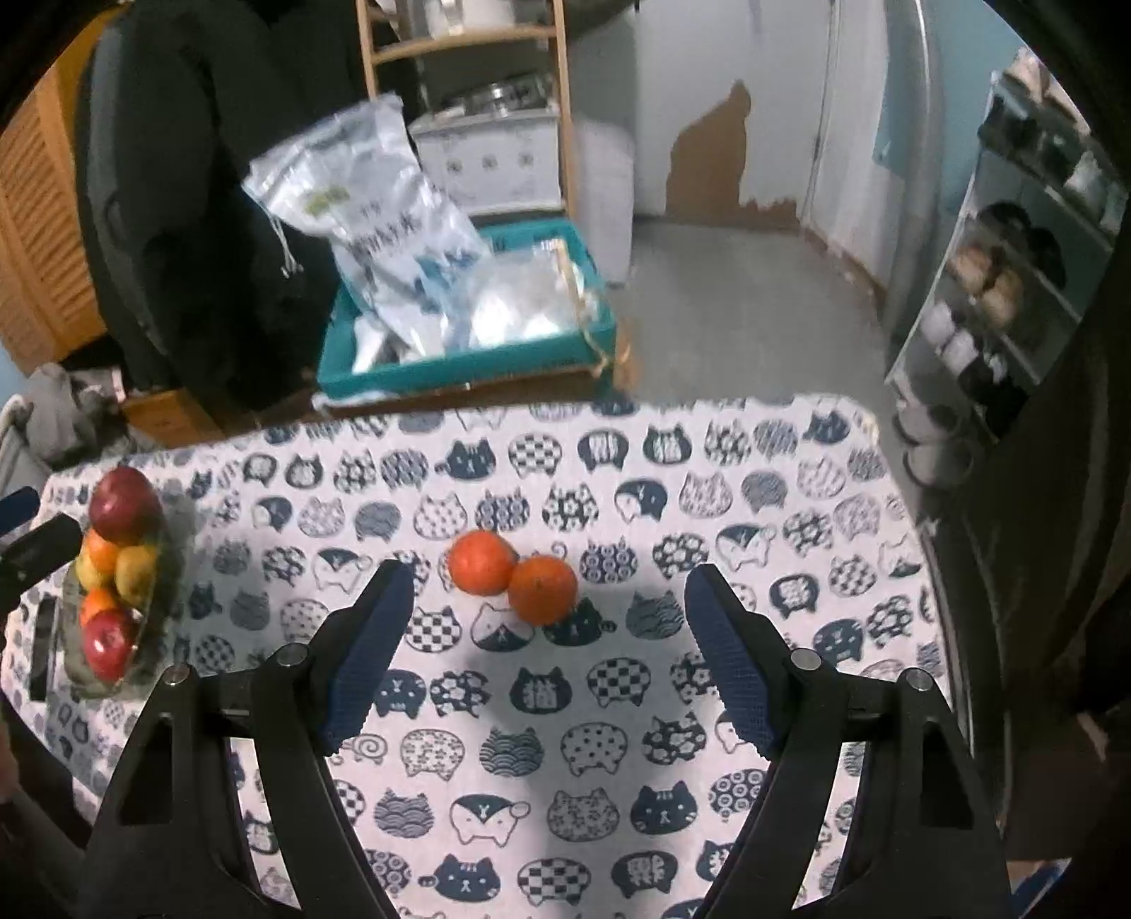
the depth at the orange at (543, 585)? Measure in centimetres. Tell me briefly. Roughly 26.1 cm.
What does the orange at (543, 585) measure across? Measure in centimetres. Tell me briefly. Roughly 4.3 cm.
